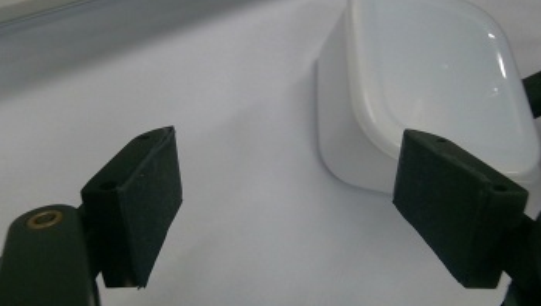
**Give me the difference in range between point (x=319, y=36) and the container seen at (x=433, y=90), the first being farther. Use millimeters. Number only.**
74

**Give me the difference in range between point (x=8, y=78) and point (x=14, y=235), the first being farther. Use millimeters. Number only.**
111

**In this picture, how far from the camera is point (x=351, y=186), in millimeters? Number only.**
212

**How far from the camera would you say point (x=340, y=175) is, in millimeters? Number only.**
207

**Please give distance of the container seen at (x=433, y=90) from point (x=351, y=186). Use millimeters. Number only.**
73

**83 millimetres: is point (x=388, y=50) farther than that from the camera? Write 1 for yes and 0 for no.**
1

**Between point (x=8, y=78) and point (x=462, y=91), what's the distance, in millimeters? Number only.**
250

